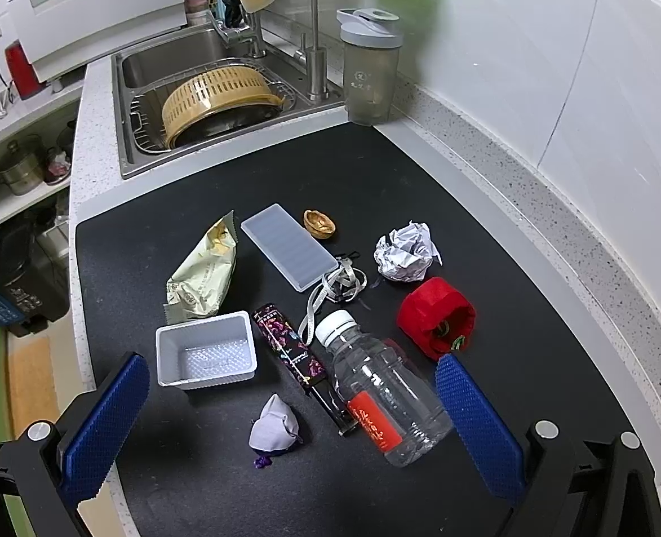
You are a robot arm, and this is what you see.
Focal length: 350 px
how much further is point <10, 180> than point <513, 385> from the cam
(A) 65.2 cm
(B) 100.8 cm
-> A
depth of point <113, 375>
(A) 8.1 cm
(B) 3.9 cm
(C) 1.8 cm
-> A
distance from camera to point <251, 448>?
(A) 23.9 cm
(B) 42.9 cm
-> A
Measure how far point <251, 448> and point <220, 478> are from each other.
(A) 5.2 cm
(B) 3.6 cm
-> B
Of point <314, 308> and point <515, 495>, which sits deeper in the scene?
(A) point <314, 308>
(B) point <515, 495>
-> A
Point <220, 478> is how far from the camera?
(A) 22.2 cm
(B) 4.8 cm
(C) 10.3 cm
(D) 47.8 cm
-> A
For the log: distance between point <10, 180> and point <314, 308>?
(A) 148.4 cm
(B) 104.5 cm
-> A
